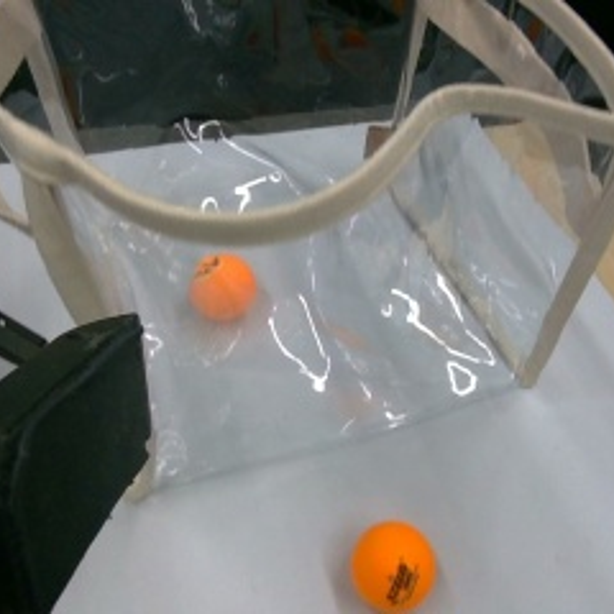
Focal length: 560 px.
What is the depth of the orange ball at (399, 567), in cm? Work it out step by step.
Real size ≈ 3.9 cm
Edge pixels: (351, 567), (436, 567)
Size in pixels = 436 - 351 = 85 px
Depth = focal length × real size / size in pixels = 560 × 3.9 / 85 = 25.7 cm
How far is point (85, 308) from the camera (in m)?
0.165
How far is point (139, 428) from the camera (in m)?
0.084
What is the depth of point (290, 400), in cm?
32.9
